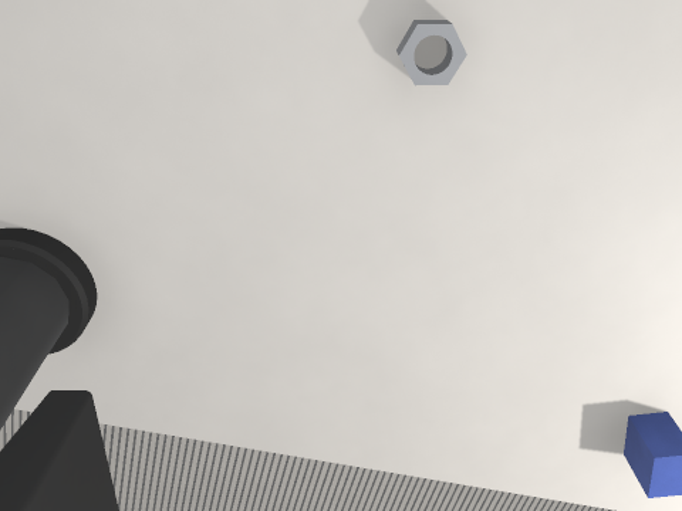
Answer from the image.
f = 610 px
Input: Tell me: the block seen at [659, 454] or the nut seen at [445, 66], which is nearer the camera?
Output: The nut.
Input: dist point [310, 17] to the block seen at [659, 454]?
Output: I get 38.6 centimeters.
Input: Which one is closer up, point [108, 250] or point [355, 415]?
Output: Should be point [108, 250].
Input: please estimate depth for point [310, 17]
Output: Its depth is about 33.8 centimeters.
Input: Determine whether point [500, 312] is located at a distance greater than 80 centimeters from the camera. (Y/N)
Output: N
